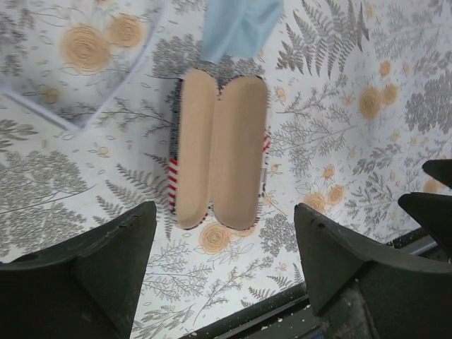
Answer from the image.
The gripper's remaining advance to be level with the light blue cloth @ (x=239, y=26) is 23 cm.
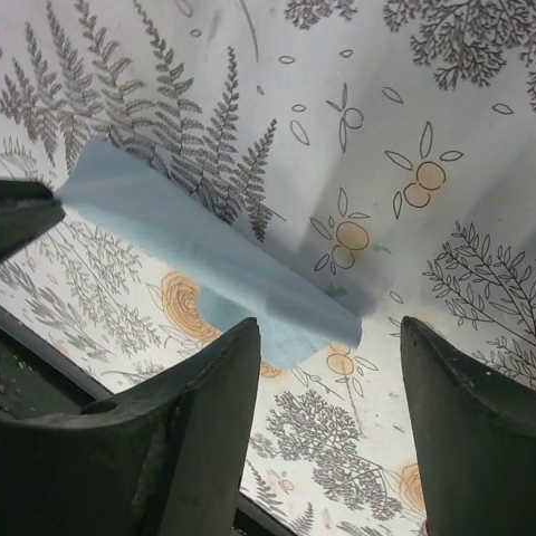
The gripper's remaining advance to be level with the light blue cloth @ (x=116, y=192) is 5 cm.
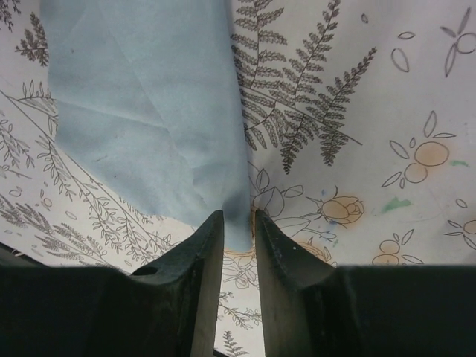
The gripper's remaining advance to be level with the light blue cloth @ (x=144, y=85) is 4 cm.
